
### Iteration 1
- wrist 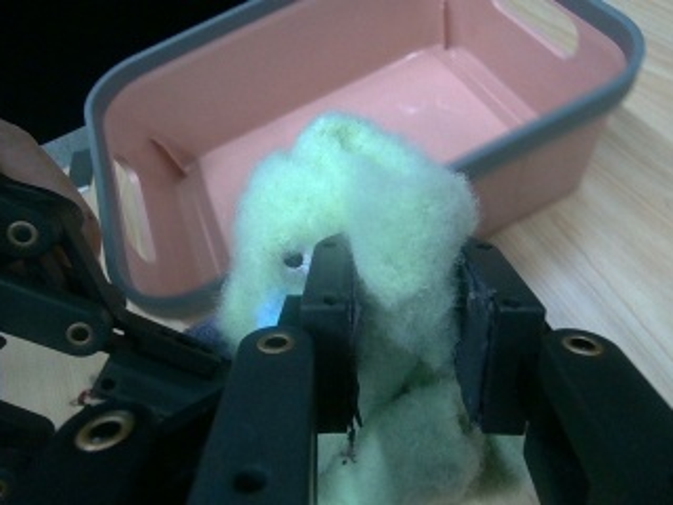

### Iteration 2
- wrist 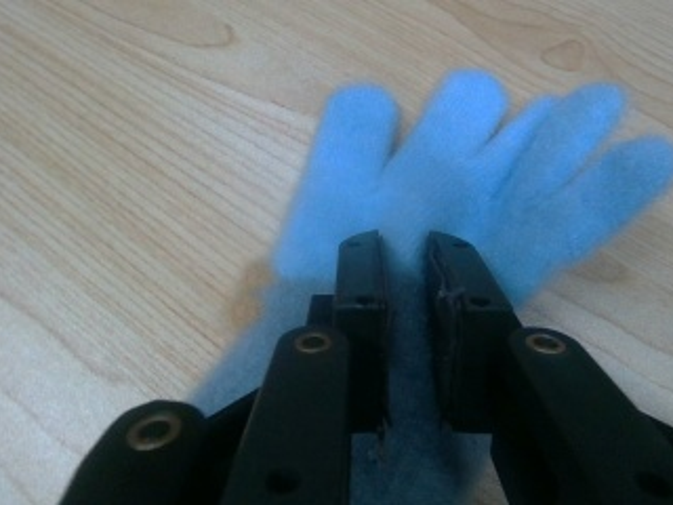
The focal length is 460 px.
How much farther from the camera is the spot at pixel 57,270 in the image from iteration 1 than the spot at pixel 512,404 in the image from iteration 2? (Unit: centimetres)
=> 3.0 cm.
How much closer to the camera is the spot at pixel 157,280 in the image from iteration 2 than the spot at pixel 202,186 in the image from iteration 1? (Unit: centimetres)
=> 22.3 cm.

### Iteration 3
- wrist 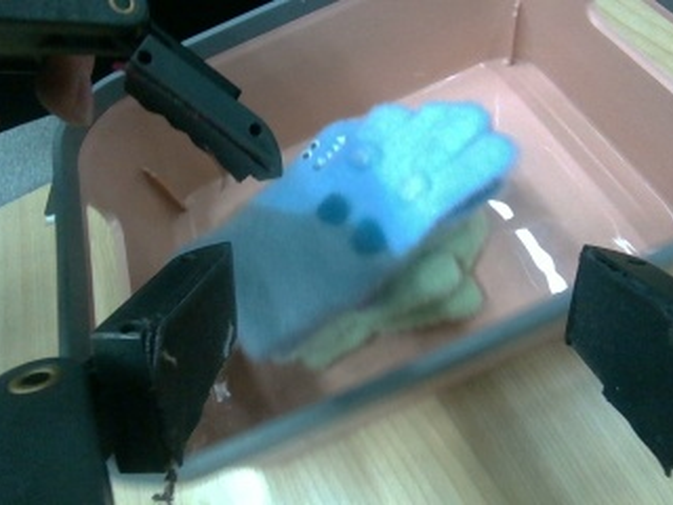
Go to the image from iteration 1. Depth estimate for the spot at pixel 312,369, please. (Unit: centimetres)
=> Approx. 6.3 cm.
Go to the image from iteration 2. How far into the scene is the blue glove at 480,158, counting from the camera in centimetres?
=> Approx. 10.6 cm.
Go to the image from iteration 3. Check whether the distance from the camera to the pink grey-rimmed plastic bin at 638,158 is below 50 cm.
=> Yes.
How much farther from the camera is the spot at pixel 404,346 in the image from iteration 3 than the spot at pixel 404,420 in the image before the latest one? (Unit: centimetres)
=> 13.2 cm.
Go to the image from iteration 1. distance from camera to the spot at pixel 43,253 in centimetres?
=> Approx. 8.9 cm.
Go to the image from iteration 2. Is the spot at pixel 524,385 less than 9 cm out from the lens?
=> Yes.
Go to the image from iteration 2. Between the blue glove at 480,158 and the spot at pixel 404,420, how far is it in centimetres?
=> Approx. 6.1 cm.
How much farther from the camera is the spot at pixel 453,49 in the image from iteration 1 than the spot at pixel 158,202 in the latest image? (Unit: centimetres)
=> 8.1 cm.
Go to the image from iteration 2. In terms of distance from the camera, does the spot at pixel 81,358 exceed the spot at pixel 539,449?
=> Yes.
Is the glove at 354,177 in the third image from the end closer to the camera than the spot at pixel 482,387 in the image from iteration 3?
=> Yes.
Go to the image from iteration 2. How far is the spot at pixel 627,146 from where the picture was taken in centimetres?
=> Approx. 10.3 cm.
